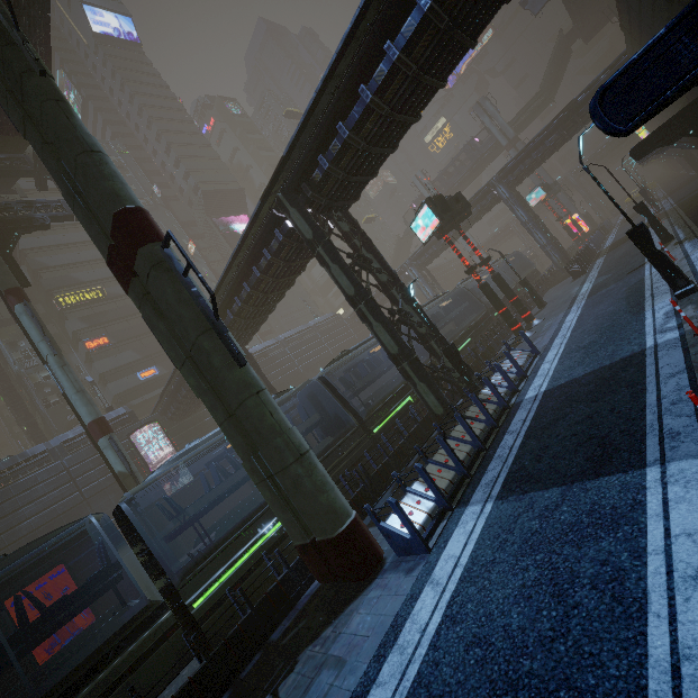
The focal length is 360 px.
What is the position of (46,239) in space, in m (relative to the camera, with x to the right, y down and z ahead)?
(-37.55, -13.57, 44.61)

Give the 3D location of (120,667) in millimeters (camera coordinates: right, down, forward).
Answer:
(-4958, 6911, 7910)

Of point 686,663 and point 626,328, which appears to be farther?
point 626,328

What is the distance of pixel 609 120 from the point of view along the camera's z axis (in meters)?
4.89

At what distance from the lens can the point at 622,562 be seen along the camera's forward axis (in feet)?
14.4

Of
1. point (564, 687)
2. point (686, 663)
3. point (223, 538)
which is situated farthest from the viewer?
point (223, 538)

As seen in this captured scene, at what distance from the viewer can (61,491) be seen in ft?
89.0

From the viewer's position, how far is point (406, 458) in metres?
13.5

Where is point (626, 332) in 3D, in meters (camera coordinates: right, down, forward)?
(8.53, -0.52, 11.02)

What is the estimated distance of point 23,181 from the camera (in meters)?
46.3

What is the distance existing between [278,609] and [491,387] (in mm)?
8646

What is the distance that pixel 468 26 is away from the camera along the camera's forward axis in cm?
1056

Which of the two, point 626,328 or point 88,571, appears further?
point 88,571

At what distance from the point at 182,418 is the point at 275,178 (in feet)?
87.9

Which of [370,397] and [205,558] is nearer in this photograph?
[205,558]

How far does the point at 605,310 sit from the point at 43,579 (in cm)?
3693

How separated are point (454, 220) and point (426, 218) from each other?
1592 millimetres

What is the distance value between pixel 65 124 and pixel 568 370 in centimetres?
1545

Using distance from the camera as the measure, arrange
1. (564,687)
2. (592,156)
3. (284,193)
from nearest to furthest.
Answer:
(564,687) < (284,193) < (592,156)

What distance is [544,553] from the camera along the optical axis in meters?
5.32

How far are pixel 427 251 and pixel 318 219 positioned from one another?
30.4 metres

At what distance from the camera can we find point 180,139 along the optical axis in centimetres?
6444

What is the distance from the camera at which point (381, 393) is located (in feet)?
54.7
